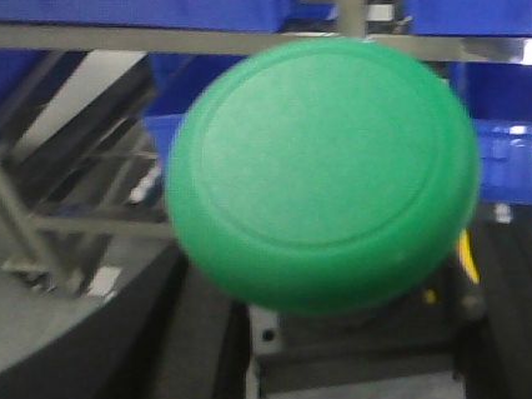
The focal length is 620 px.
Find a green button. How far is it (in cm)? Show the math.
Location: (325, 168)
Edges: (167, 176), (478, 176)
Apparent size = 478 - 167 = 311 px
Real size: about 4.2 cm
Depth = focal length * real size / apparent size = 620 * 4.2 / 311 = 8.4 cm
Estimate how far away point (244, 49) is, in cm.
81.3
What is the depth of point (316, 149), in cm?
8.4
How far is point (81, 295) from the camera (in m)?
1.339
